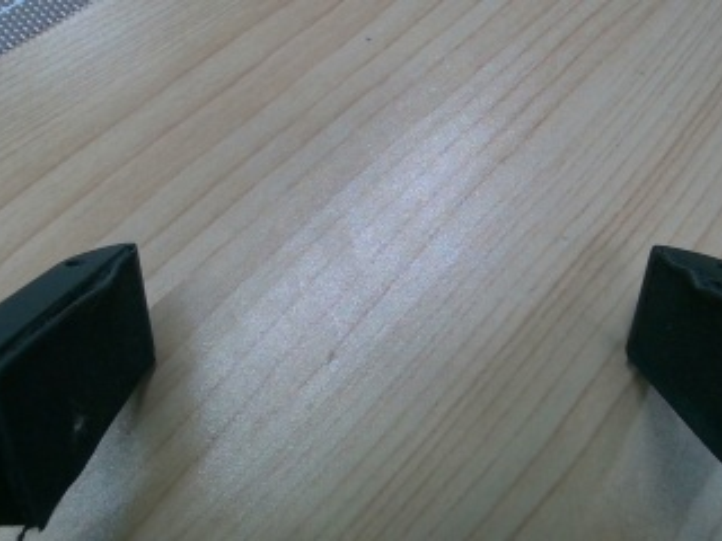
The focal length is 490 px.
| pixel (303, 116) observed depth | 0.118 m |
| farther item, pixel (98, 397) vs pixel (583, 165) | pixel (583, 165) |
| pixel (359, 474) camera distance | 0.088 m |
| camera-to-pixel (418, 143) distance | 0.116 m |
